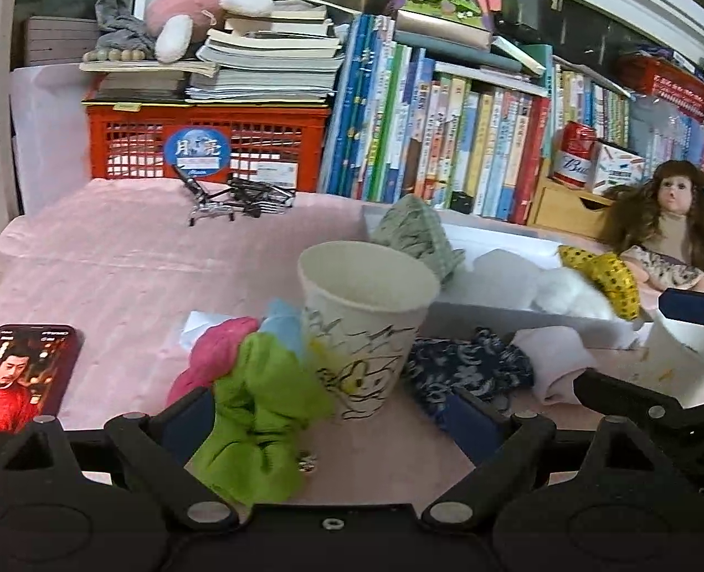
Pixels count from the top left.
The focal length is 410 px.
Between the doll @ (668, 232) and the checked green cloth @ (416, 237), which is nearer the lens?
The checked green cloth.
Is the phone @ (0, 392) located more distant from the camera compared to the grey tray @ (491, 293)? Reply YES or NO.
NO.
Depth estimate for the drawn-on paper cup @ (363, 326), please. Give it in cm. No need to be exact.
Around 20 centimeters.
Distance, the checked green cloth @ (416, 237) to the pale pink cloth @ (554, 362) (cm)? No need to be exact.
Around 17 centimeters.
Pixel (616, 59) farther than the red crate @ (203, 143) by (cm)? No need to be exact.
Around 14 centimeters.
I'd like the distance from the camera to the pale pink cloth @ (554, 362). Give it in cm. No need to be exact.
Around 26 centimeters.
